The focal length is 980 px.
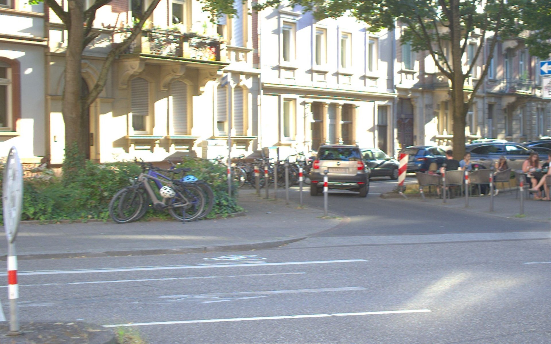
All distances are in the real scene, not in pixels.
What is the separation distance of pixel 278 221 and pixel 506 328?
38.1 ft

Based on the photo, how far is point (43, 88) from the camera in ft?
103

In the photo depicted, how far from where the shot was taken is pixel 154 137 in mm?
35638

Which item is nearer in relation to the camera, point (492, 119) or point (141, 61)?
point (141, 61)

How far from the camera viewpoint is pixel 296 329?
26.3 ft

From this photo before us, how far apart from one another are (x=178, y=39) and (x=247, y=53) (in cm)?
549

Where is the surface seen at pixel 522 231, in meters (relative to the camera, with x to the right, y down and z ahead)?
(4.69, 1.17, 18.53)

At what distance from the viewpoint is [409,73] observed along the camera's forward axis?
171 ft

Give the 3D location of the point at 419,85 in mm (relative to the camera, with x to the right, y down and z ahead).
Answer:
(7865, -4443, 52841)

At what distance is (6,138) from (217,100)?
10.5 metres

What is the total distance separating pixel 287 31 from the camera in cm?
4278

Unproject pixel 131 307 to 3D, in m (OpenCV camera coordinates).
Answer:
(-1.33, 1.29, 9.22)

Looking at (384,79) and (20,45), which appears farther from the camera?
(384,79)

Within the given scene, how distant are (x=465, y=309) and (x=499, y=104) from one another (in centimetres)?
5575

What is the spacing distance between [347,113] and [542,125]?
2563 centimetres

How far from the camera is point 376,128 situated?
4916 centimetres

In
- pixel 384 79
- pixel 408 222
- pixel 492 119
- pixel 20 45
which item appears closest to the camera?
pixel 408 222

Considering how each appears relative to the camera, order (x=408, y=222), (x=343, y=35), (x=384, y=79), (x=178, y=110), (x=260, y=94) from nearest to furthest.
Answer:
1. (x=408, y=222)
2. (x=178, y=110)
3. (x=260, y=94)
4. (x=343, y=35)
5. (x=384, y=79)

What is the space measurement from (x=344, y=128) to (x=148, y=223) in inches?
1142

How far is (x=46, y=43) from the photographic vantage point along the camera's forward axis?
31.4 m

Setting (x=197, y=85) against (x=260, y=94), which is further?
(x=260, y=94)

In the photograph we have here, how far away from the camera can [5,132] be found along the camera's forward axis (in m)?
30.3

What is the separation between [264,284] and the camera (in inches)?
437
